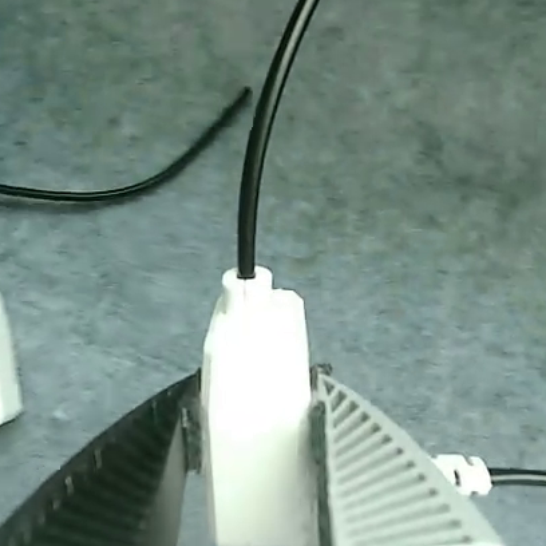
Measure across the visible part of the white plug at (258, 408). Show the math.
Physical span ≈ 2.2 cm
Edge pixels: (201, 411), (310, 407)
Apparent span = √((310 - 201)² + (411 - 407)²) = 109 px
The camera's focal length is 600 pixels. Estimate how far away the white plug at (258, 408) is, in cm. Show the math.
Depth = focal length × physical span / apparent span = 600 × 2.2 / 109 = 12.1 cm
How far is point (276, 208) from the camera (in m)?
0.22
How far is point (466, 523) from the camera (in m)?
0.08
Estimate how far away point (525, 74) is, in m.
0.21
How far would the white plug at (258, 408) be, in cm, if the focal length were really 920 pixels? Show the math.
Depth = focal length × physical span / apparent span = 920 × 2.2 / 109 = 18.6 cm
